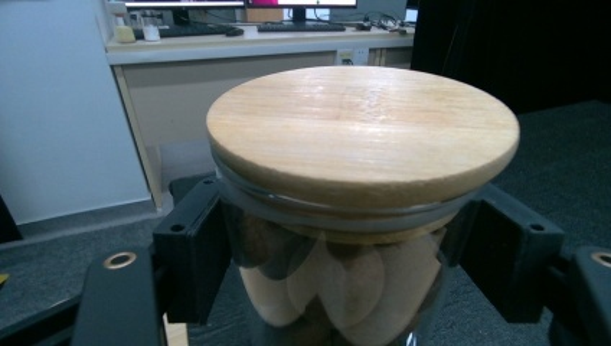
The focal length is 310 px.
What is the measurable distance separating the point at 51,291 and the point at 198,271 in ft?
4.765

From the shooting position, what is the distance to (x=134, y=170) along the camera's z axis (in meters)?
1.376

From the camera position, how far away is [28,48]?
40.79 inches

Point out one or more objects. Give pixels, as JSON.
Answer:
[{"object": "lid", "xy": [365, 126]}]

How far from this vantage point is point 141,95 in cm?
125.4

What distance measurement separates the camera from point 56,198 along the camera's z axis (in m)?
1.302

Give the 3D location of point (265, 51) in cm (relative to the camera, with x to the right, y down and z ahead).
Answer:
(-17.2, -52.7, 134.6)

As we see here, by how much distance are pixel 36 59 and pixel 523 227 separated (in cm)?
143.7

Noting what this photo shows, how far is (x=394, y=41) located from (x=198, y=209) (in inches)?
67.15

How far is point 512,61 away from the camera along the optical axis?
1.323m

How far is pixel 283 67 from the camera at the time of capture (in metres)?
1.428

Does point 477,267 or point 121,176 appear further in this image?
point 121,176

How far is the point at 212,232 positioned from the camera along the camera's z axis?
77 mm

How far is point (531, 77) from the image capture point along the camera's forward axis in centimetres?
132.8

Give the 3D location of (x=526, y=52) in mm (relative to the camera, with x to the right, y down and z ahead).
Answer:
(917, -501, 1288)

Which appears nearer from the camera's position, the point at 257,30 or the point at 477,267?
the point at 477,267

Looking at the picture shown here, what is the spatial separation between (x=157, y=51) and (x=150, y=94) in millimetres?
178

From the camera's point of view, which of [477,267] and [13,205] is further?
[13,205]
